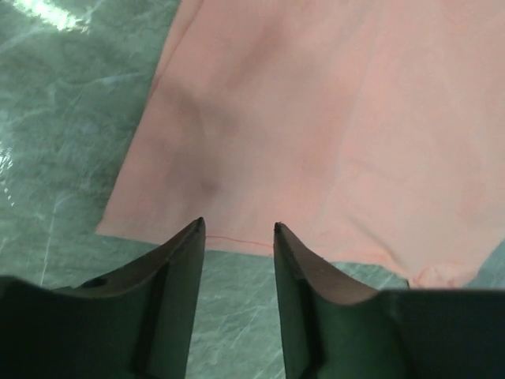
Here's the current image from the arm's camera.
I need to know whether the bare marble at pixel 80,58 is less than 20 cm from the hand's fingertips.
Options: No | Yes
Yes
